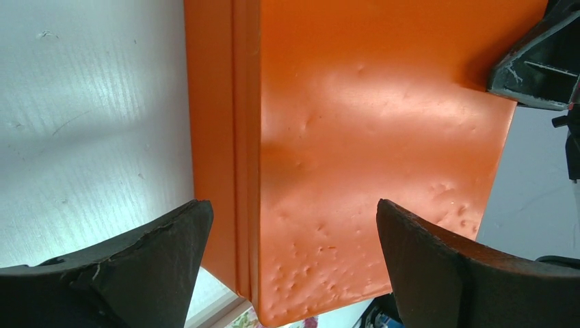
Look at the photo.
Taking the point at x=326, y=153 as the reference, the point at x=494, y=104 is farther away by 4.9 cm.
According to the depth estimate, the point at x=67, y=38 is 14.7 cm from the camera.
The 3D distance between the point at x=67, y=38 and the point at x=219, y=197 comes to 11.6 cm.
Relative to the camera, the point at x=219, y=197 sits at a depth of 19.2 cm.
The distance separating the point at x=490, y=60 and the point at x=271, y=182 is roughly 17.1 cm.
